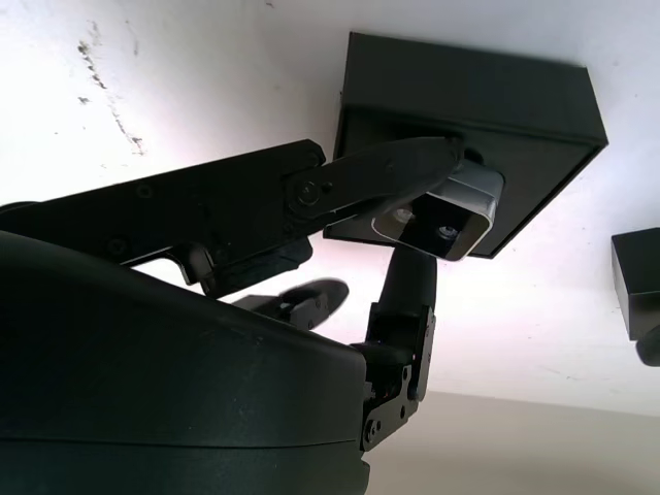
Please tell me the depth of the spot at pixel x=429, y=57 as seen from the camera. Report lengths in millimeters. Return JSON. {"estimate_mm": 137}
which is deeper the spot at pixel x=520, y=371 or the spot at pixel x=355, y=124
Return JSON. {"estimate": "spot at pixel x=520, y=371"}
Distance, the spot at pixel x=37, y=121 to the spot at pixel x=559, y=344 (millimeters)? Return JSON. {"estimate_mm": 474}
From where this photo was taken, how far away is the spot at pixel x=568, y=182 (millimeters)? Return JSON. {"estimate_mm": 143}
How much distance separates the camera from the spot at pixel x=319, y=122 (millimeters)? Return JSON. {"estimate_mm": 183}
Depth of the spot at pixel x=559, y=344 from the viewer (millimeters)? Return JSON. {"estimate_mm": 425}
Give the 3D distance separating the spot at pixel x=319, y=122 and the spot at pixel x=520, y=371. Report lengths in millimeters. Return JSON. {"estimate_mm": 485}
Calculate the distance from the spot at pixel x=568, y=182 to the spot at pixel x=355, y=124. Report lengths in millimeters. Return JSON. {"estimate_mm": 79}
